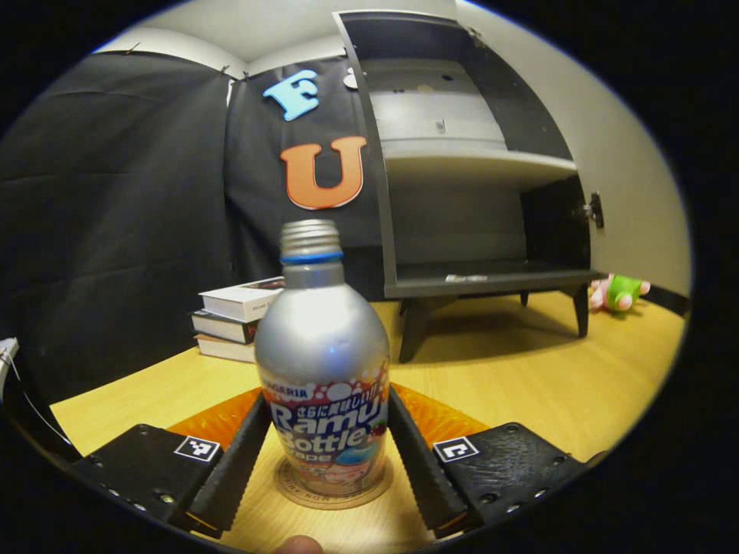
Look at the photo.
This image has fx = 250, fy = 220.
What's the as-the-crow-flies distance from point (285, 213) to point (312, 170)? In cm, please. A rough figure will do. 19 cm
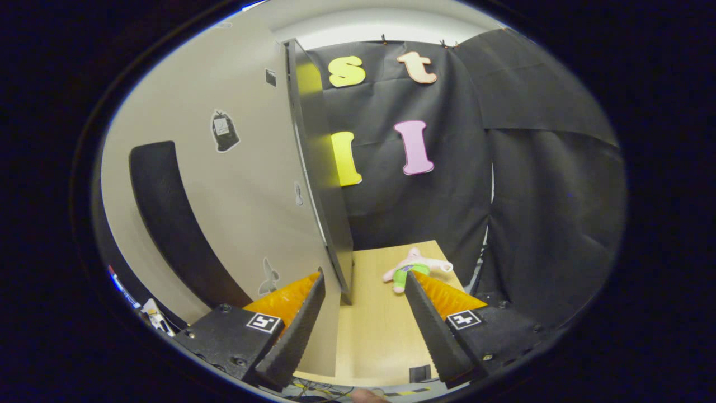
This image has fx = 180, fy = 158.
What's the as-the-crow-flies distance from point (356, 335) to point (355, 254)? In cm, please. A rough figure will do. 51 cm
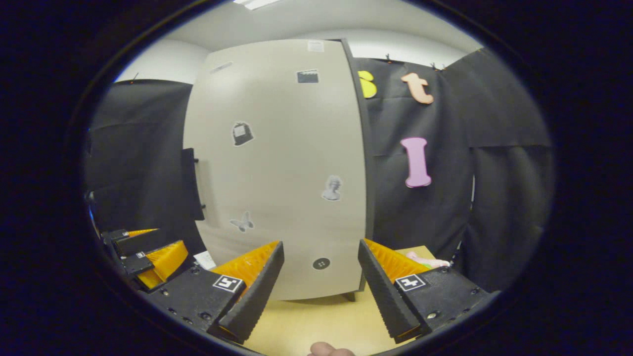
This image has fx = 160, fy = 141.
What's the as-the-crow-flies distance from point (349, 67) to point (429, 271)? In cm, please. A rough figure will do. 43 cm
